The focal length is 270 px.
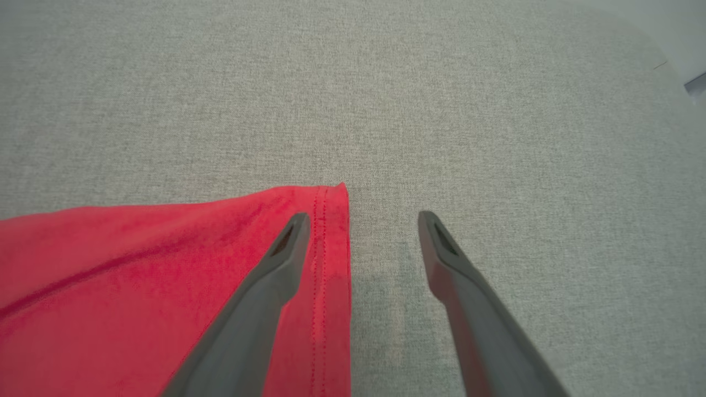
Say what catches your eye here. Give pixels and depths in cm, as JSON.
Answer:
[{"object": "red hem", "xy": [330, 248], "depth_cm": 15.0}]

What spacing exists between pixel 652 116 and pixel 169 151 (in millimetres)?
364

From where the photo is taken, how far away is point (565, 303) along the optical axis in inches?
6.23

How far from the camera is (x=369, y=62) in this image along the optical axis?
194mm

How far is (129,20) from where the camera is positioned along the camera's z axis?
7.45 inches

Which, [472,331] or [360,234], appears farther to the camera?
[360,234]

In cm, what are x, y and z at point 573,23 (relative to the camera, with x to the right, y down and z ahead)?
(20.8, -16.3, 24.3)

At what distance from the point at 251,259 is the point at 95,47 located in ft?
0.62

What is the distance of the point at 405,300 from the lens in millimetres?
148

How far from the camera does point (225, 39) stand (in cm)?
18.9

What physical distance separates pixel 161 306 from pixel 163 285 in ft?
0.03

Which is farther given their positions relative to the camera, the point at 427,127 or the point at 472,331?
the point at 427,127

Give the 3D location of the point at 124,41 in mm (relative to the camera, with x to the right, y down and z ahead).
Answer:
(-158, -109, 182)

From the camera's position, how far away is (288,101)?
17.6 centimetres

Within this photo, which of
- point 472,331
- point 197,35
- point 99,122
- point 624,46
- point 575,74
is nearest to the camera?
point 472,331

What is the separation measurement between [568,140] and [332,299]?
19.8 cm

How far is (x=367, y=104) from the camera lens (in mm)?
182

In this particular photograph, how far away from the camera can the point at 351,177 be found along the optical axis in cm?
16.5
